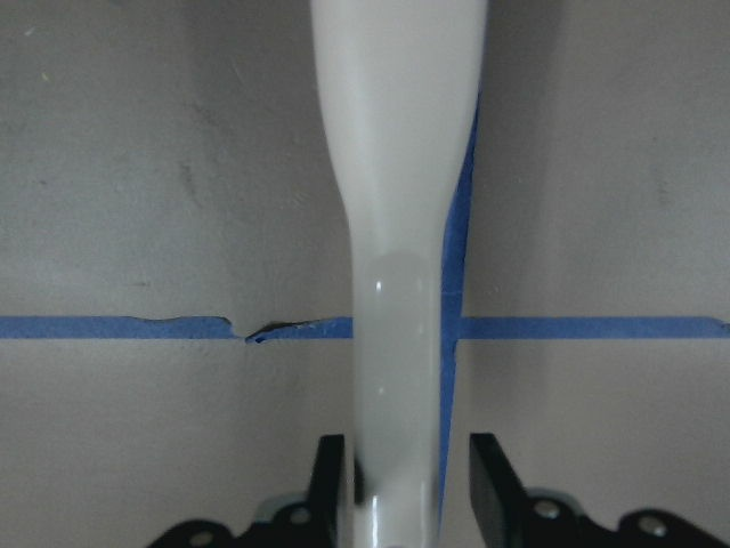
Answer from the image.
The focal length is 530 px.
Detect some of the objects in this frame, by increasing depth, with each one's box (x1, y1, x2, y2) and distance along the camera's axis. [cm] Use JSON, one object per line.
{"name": "blue tape", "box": [439, 112, 478, 516], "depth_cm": 18.9}
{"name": "blue tape", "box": [0, 316, 238, 339], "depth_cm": 20.5}
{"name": "blue tape", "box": [245, 317, 352, 344], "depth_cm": 20.6}
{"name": "blue tape", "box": [460, 316, 730, 340], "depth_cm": 20.6}

